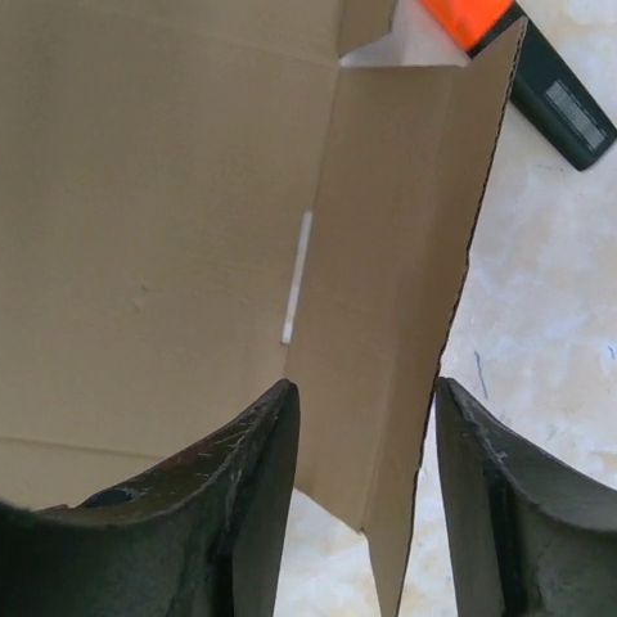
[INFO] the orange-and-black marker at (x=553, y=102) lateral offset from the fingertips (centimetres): right 7.5
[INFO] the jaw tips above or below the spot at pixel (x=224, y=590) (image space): above
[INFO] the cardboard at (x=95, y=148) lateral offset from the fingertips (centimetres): left 11.1
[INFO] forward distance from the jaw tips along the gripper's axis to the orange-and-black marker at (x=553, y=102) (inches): 5.2
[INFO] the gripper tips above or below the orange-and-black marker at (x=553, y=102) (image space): below
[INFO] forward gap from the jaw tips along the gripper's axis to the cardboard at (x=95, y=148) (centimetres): 11.3
